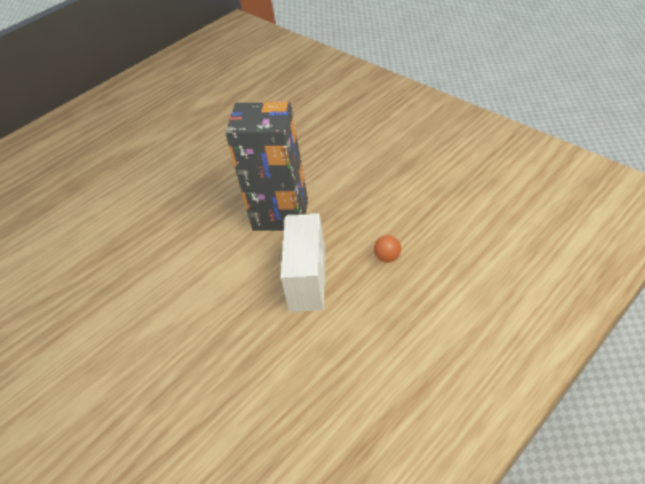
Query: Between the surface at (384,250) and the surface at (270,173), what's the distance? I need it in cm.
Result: 19 cm
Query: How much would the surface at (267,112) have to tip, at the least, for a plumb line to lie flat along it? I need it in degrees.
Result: 90 deg
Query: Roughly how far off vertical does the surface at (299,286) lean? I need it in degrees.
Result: 0 deg
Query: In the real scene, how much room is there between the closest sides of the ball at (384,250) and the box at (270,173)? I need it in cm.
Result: 12 cm
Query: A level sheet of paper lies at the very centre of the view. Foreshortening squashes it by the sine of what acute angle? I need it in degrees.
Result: 46 deg
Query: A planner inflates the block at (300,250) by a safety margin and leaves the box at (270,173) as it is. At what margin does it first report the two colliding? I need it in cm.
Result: 4 cm
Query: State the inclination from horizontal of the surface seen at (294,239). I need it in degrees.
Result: 0 deg
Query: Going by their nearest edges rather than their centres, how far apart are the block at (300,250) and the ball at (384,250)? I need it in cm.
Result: 7 cm
